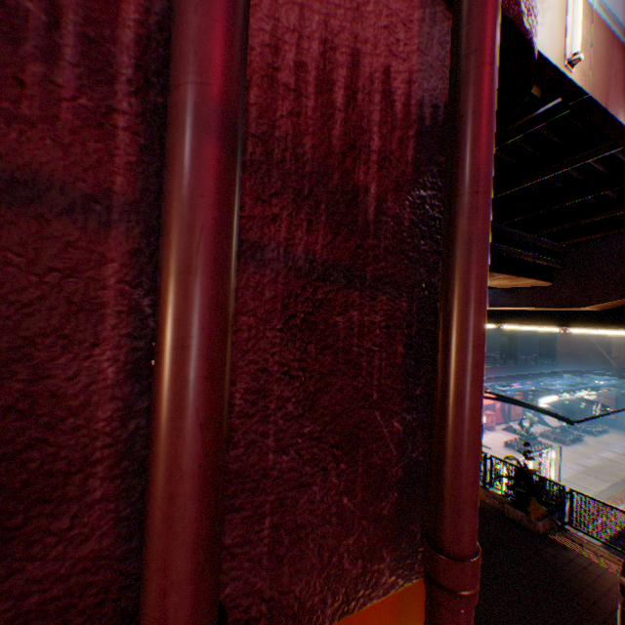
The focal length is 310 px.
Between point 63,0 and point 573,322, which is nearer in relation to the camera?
point 63,0

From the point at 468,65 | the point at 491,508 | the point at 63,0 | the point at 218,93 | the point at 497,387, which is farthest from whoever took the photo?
the point at 497,387

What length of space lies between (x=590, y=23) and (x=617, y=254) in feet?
24.8

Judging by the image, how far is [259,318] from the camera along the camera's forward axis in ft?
3.61

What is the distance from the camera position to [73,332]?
33.2 inches

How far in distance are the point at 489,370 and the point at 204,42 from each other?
44.0 meters

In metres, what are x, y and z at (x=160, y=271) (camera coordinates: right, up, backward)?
(-0.37, 0.10, -0.76)

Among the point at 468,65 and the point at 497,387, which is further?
the point at 497,387

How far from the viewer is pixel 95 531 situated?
875 mm

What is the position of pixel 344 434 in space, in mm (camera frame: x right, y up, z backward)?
(131, -500, -1286)

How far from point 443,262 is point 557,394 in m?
33.0

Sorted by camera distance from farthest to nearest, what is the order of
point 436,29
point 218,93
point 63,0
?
1. point 436,29
2. point 63,0
3. point 218,93

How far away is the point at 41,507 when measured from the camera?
32.2 inches

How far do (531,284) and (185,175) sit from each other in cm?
1315

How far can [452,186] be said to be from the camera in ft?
4.31

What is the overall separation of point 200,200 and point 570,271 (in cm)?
1260

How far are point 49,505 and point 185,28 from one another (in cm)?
125

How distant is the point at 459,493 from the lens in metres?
1.25

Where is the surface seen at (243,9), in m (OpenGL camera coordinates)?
(-0.18, 0.77, -0.80)

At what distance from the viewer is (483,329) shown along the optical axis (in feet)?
4.20

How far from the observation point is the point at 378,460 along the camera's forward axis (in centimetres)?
138

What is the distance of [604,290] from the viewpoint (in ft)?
30.3

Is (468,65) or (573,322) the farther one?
(573,322)
